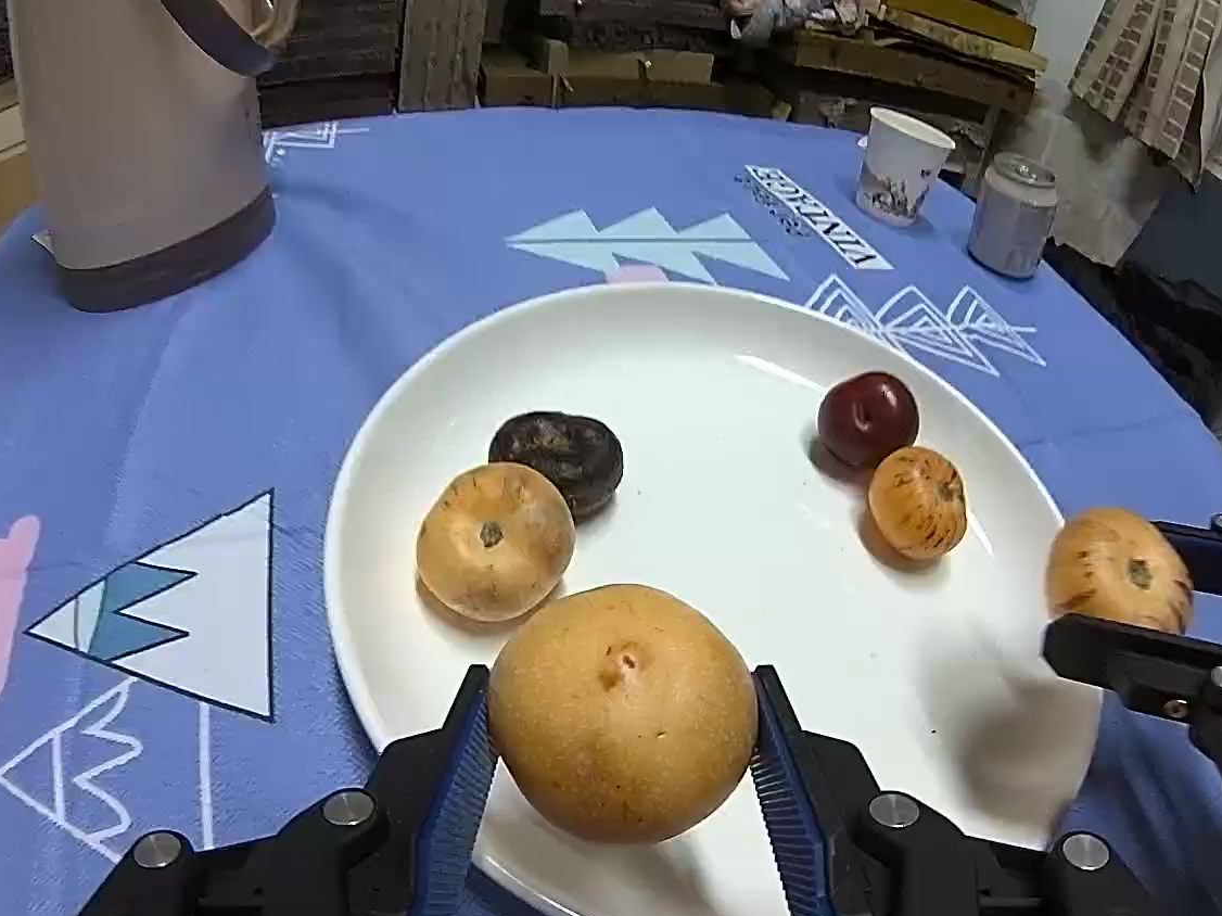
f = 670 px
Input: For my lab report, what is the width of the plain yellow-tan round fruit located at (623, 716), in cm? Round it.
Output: It's about 4 cm across.
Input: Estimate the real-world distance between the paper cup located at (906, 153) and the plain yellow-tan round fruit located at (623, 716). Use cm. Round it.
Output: It's about 50 cm.
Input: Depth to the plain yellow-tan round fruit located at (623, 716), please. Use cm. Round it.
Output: The depth is 10 cm.
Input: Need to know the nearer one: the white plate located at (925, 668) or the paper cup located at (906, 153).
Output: Pretty sure it's the white plate.
